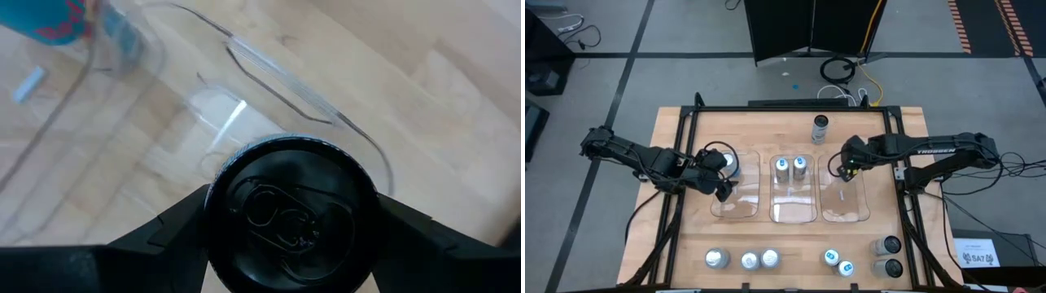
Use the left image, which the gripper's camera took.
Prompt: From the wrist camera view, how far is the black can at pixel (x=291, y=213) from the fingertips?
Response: 2.9 cm

